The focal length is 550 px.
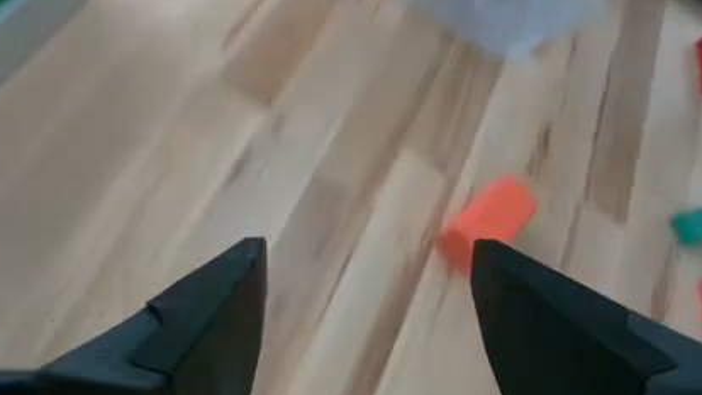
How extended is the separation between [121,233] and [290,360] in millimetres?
112

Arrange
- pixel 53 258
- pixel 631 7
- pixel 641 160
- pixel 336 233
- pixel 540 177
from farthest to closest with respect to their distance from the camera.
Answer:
pixel 631 7 → pixel 641 160 → pixel 540 177 → pixel 336 233 → pixel 53 258

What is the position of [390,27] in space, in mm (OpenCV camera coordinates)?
(29, -124, 398)

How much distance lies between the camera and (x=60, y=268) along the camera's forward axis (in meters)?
0.269

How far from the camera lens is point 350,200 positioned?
0.339 m

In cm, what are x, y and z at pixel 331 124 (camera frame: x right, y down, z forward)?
(-1.3, -4.7, 35.3)

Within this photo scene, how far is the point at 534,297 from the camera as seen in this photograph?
3.31 inches

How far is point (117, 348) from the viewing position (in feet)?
0.205

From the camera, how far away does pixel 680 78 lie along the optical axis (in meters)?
0.498

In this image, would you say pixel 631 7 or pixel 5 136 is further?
pixel 631 7

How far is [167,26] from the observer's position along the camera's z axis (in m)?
0.334

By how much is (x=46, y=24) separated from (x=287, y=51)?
0.143 meters

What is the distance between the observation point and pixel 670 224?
429mm

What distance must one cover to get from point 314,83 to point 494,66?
15.0 centimetres

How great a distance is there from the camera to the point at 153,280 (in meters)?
0.283

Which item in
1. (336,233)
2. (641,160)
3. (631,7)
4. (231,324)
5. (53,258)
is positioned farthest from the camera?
(631,7)

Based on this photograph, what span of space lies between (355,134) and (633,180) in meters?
0.230

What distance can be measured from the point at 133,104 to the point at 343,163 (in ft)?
0.427

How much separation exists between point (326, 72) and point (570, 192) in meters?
0.197

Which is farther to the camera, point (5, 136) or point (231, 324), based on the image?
point (5, 136)

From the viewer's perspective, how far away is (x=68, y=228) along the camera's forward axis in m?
0.277

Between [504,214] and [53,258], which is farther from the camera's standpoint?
[504,214]

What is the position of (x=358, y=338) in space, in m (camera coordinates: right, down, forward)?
(0.004, 0.078, 0.312)
